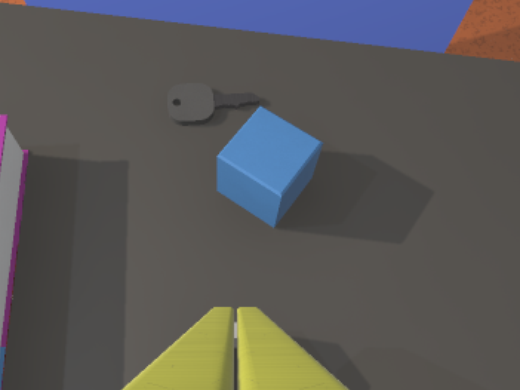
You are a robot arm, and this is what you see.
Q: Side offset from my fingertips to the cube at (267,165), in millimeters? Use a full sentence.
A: The lateral shift required before the jaws line up with the cube at (267,165) is 12 mm right.
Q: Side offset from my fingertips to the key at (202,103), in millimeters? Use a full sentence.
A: The lateral shift required before the jaws line up with the key at (202,103) is 16 mm left.
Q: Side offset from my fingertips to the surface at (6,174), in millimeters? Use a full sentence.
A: The lateral shift required before the jaws line up with the surface at (6,174) is 92 mm left.
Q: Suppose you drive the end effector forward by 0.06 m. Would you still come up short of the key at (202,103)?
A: Yep.
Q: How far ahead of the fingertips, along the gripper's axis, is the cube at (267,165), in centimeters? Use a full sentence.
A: The gripper's remaining advance to be level with the cube at (267,165) is 6.7 cm.
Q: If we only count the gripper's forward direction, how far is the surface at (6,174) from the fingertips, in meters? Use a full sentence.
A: To be level with the surface at (6,174), the gripper must still advance 0.076 m.
